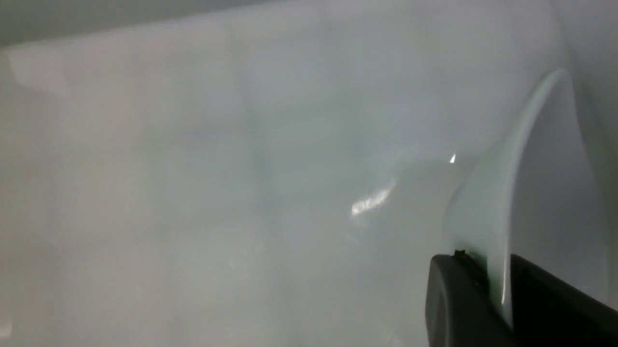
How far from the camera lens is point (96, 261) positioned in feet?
0.640

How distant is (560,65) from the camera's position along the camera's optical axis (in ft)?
0.748

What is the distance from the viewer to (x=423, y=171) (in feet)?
0.692

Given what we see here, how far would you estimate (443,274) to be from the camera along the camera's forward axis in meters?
0.110

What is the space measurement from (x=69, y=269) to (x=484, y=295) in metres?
0.176

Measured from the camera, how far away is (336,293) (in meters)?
0.195

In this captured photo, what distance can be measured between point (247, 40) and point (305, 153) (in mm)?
69

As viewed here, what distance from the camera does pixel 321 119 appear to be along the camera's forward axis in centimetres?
21.8

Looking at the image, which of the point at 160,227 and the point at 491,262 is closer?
the point at 491,262

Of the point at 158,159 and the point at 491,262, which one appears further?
the point at 158,159

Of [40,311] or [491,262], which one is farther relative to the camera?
[40,311]

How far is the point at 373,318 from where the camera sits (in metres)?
0.192

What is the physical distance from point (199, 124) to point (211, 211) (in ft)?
0.146

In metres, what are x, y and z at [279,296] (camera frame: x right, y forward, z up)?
(-0.014, 0.194, -0.052)

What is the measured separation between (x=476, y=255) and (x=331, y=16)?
164 mm

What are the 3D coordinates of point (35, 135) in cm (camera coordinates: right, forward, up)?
(-13.3, 21.0, 2.1)

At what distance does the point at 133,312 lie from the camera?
0.189m

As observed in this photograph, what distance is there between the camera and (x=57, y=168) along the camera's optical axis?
206 millimetres

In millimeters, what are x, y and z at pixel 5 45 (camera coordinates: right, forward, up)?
(-155, 221, 68)

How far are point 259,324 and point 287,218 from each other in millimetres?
49

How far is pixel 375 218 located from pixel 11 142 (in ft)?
0.581
